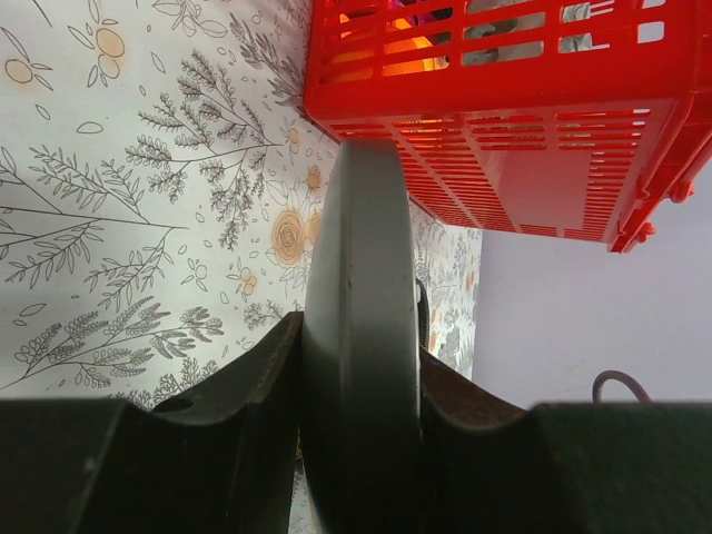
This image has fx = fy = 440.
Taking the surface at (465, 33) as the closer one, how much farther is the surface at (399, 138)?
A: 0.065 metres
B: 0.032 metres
A: 0.065 metres

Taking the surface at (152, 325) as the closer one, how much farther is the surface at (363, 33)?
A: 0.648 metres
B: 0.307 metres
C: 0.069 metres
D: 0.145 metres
C: 0.069 metres

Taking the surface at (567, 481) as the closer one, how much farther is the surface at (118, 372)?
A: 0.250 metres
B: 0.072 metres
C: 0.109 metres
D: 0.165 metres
D: 0.165 metres

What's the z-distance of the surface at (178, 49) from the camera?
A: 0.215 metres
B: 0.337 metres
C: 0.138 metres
A: 0.215 metres

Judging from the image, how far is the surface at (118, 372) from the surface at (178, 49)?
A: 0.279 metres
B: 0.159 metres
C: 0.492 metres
B: 0.159 metres

